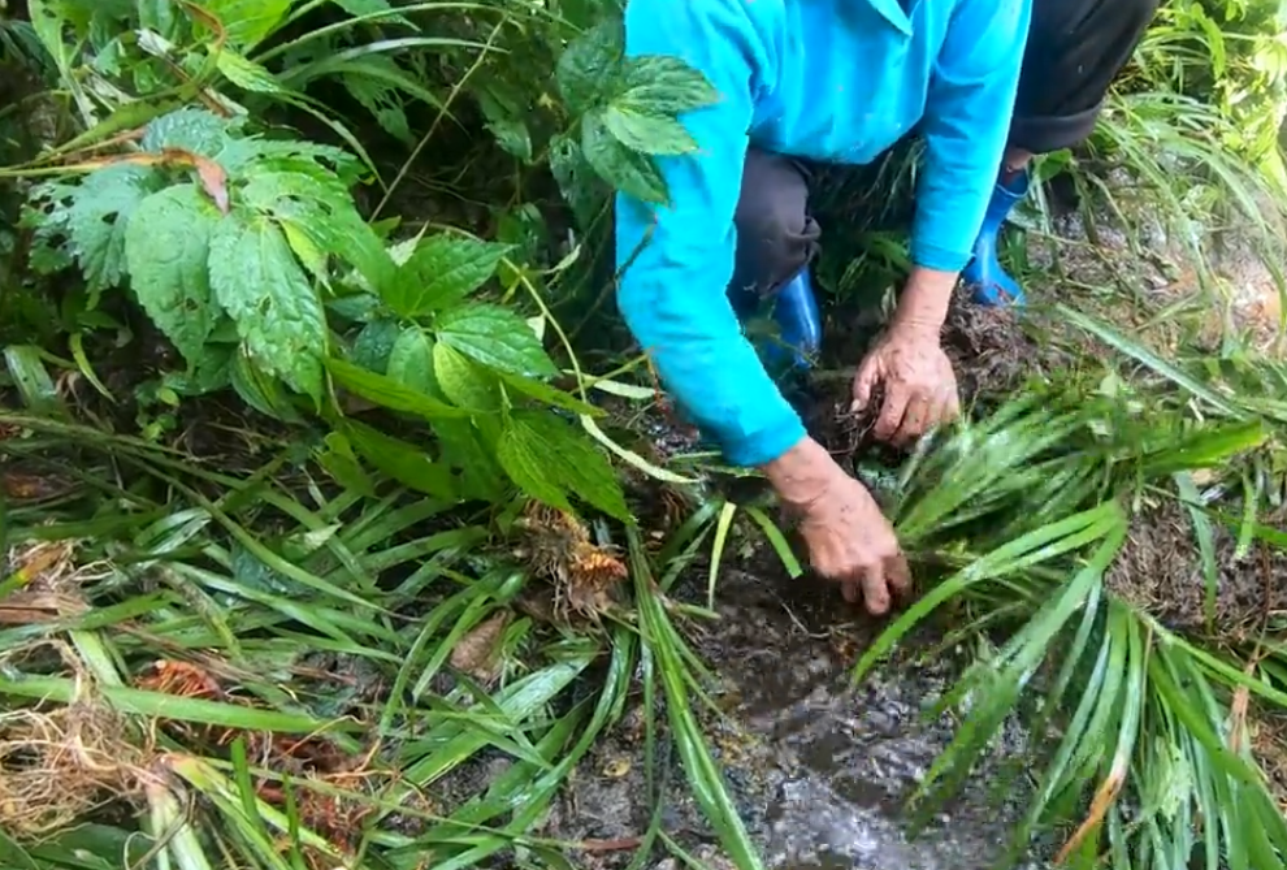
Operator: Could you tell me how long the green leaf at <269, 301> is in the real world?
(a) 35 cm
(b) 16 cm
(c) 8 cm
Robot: b
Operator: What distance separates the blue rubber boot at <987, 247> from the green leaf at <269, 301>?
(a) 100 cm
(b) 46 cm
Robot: a
